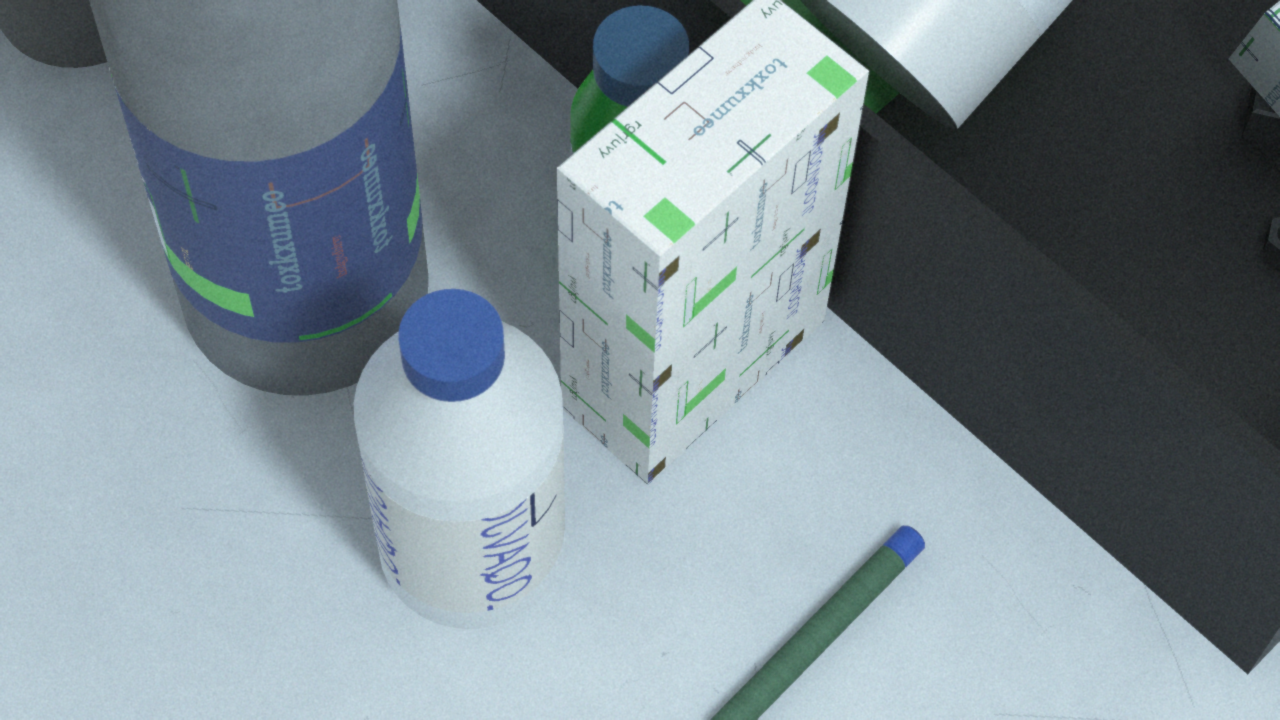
**Question:** Give me the range from the camera to the box at [704, 233]. Give it in cm. No need to be exact. Answer in JSON.
**Answer:** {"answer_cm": 74}

**Question:** Let me check the distance from the box at [704, 233] to the bottle at [463, 462]. Give it in cm. No need to be exact. Answer in JSON.
**Answer:** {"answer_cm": 10}

**Question:** At what distance from the camera does the bottle at [463, 462] appear? Give it in cm. No need to be exact. Answer in JSON.
**Answer:** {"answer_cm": 74}

**Question:** how far away is the spot at pixel [1153, 31] from the spot at pixel [499, 410]
Give it in cm. No need to be exact. Answer in JSON.
**Answer:** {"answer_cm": 35}

**Question:** Report the depth value at the spot at pixel [467, 99]. Give it in cm. No need to be exact. Answer in JSON.
**Answer:** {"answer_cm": 94}

**Question:** The spot at pixel [632, 115] or the spot at pixel [889, 527], farther from camera? Answer in JSON.
**Answer:** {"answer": "spot at pixel [889, 527]"}

**Question:** Find out if the spot at pixel [601, 85] is farther than 100 cm from the camera
Answer in JSON.
**Answer:** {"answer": false}

